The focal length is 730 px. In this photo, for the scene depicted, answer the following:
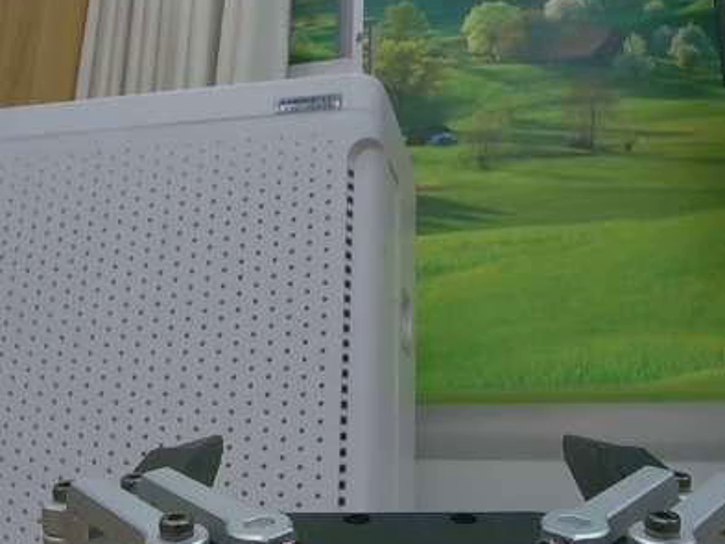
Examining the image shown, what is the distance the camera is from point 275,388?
2.159 feet

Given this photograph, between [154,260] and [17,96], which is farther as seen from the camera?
[17,96]

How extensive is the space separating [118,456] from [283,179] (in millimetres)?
306

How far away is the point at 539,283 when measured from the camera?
45.46 inches

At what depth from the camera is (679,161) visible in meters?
1.153

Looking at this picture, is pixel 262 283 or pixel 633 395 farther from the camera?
pixel 633 395

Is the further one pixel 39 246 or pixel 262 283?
pixel 39 246

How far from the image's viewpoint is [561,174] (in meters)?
1.193

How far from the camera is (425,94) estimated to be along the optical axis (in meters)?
1.287

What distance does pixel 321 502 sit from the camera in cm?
62.2

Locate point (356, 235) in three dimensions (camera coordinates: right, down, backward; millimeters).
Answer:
(-5, -35, -688)

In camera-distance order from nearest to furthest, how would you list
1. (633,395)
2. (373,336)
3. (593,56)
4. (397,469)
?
(373,336) < (397,469) < (633,395) < (593,56)

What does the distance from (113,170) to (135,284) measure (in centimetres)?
13.2

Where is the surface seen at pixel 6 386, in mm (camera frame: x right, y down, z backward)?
(-358, 115, -720)

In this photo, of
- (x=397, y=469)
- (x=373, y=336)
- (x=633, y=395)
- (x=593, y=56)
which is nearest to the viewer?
(x=373, y=336)

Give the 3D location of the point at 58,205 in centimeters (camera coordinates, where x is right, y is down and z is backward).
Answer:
(-32.2, -7.0, -76.2)

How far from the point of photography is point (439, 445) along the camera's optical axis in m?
1.126

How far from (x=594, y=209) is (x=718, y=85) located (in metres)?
0.284

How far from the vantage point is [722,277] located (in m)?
1.094

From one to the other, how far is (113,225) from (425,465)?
2.012ft

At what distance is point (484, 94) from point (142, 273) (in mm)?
758

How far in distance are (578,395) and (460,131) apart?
1.589ft

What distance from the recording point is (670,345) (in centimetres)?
108.6
